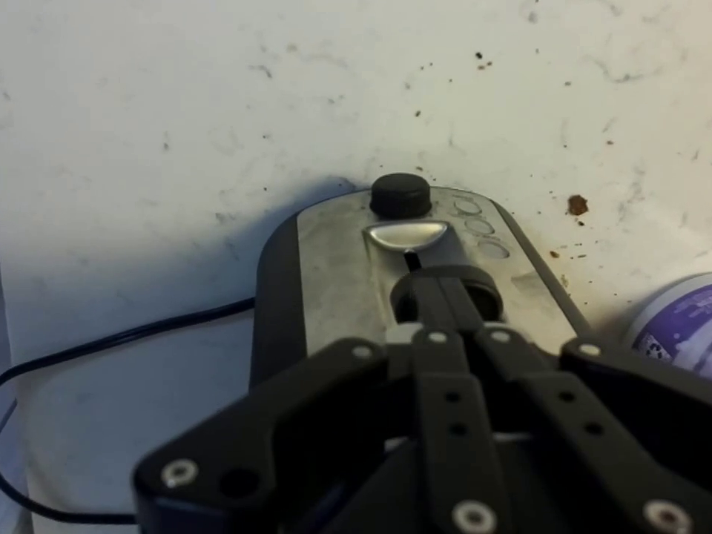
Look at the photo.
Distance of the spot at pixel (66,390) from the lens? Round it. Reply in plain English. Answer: About 0.35 m.
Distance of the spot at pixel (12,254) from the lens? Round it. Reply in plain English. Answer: About 0.30 m.
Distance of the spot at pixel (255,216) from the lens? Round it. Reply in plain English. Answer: About 0.31 m.
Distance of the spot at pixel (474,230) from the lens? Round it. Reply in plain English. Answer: About 0.26 m.
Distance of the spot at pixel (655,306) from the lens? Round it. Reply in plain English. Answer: About 0.34 m.
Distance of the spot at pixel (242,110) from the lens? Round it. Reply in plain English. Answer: About 0.28 m.
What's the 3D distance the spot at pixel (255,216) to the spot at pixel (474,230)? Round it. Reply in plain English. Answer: Roughly 0.12 m in a straight line.
